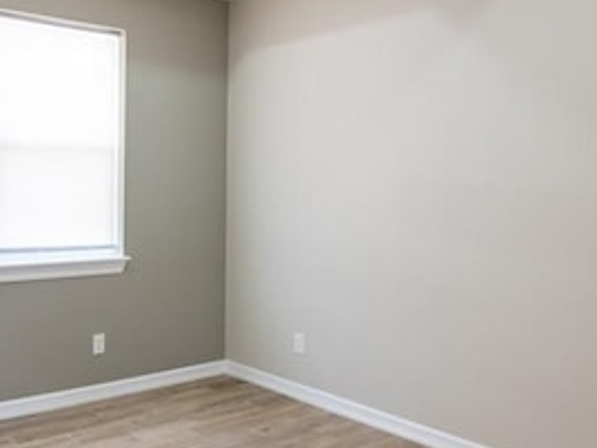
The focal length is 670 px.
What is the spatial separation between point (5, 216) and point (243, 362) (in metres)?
1.93

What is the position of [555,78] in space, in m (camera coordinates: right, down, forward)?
(1.09, -0.64, 3.25)

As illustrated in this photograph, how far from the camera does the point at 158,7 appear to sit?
13.9 ft

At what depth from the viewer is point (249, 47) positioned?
4.53m

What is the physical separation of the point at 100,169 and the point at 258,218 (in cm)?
111

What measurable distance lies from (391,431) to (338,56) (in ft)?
6.99

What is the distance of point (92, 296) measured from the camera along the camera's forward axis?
13.0ft

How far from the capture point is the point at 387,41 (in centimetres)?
382

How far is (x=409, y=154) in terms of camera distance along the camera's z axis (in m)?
3.77

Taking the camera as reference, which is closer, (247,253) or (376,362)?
(376,362)

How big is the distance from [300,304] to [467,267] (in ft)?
3.69

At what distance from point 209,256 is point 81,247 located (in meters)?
0.97

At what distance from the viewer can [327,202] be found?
4.15 metres

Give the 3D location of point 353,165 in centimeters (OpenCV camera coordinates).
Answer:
(29, -34, 401)

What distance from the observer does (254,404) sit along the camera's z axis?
13.5 feet

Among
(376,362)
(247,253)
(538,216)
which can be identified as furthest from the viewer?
(247,253)

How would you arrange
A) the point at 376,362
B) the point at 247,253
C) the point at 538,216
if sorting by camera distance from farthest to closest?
the point at 247,253
the point at 376,362
the point at 538,216

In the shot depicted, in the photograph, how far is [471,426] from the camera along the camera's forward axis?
3559 millimetres

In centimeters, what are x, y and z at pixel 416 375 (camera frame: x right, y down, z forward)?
(59, 80, 376)

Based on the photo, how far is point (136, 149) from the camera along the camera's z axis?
4154 mm

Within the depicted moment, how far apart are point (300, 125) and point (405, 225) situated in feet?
3.11

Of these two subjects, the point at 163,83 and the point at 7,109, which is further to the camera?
the point at 163,83

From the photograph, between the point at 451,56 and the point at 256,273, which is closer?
the point at 451,56
